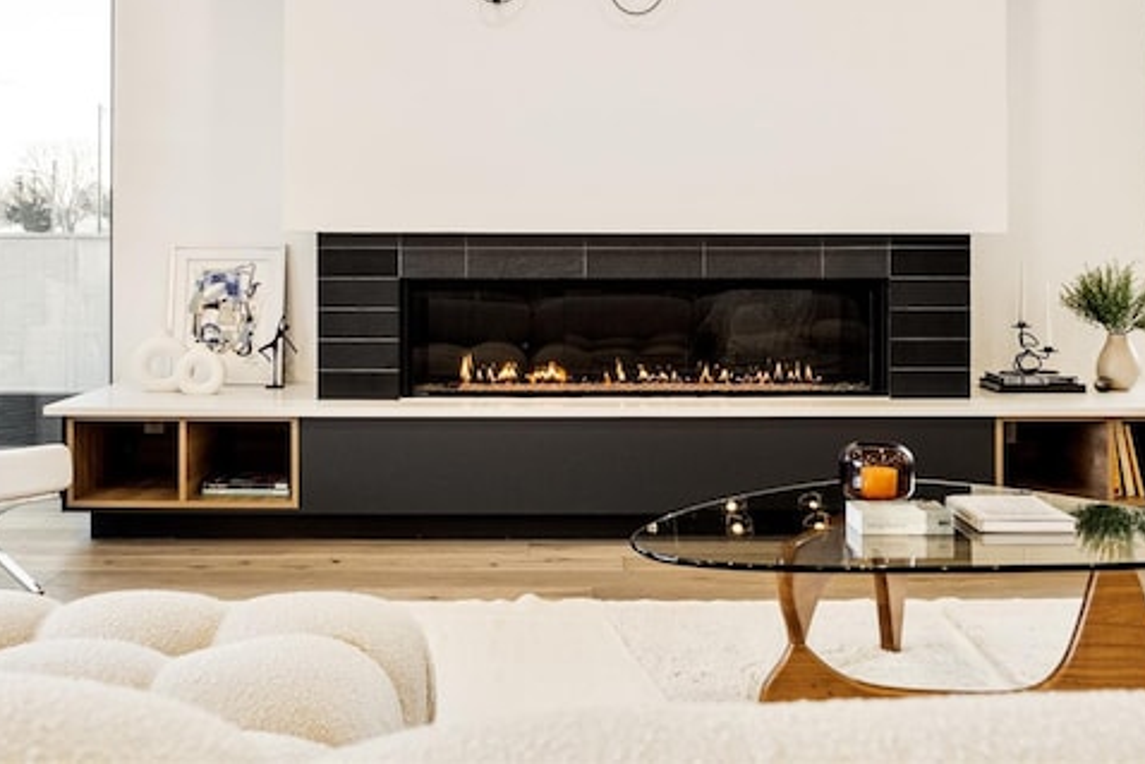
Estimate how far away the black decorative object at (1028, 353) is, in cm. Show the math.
Opposite edges: (979, 385), (1086, 385)
Physical size ≈ 38.2 cm
Apparent size = 1086 - 979 = 107 px
Focal length ≈ 1270 px
Distance = focal length × physical size / apparent size = 1270 × 38.2 / 107 = 453.4 cm
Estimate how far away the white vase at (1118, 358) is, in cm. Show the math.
Opposite edges: (1118, 332), (1119, 392)
Physical size ≈ 21.4 cm
Apparent size = √((1119 - 1118)² + (392 - 332)²) = 60 px
Distance = focal length × physical size / apparent size = 1270 × 21.4 / 60 = 453.0 cm
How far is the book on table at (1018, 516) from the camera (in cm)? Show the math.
Opposite edges: (952, 513), (1070, 514)
Physical size ≈ 23.7 cm
Apparent size = √((1070 - 952)² + (514 - 513)²) = 118 px
Distance = focal length × physical size / apparent size = 1270 × 23.7 / 118 = 255.1 cm
